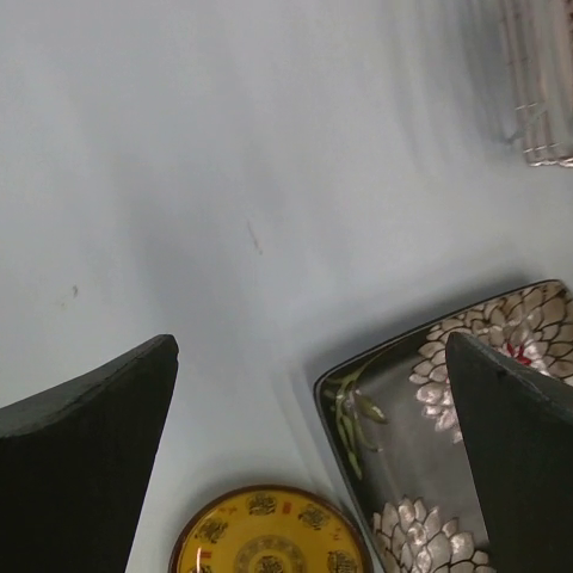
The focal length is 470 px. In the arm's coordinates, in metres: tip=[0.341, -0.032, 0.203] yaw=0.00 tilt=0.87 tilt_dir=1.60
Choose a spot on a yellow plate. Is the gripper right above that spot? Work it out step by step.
Yellow plate: at (270, 536)
Spot straight below the gripper: (321, 311)
Error right in the picture ≈ -0.040 m
Error up in the picture ≈ -0.170 m
Picture right, in the arm's axes = (cos(yaw), sin(yaw)) = (cos(0.00), sin(0.00)) = (1.000, 0.000)
Picture up, in the arm's axes = (-sin(yaw), cos(yaw)) = (0.000, 1.000)
Move = error right · picture right + error up · picture up = -0.040 · (1.000, 0.000) + (-0.170) · (0.000, 1.000) = (-0.040, -0.170) m
Goal = tip + move = (0.341, -0.032) + (-0.040, -0.170) = (0.301, -0.202) m
Distance to move = √((-0.040)² + (-0.170)²) = 0.175 m
Lined up (within 0.02 m)? 0.175 ≥ 0.02, so no
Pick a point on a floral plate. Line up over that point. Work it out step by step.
Floral plate: at (407, 435)
Spot straight below the gripper: (321, 311)
Error right in the picture ≈ 0.062 m
Error up in the picture ≈ -0.090 m
Picture right, in the arm's axes = (cos(yaw), sin(yaw)) = (cos(0.00), sin(0.00)) = (1.000, 0.000)
Picture up, in the arm's axes = (-sin(yaw), cos(yaw)) = (0.000, 1.000)
Move = error right · picture right + error up · picture up = 0.062 · (1.000, 0.000) + (-0.090) · (0.000, 1.000) = (0.062, -0.090) m
Goal = tip + move = (0.341, -0.032) + (0.062, -0.090) = (0.403, -0.122) m
Distance to move = √(0.062² + (-0.090)²) = 0.109 m
Lined up to begin with (within 0.02 m)? 0.109 ≥ 0.02, so no
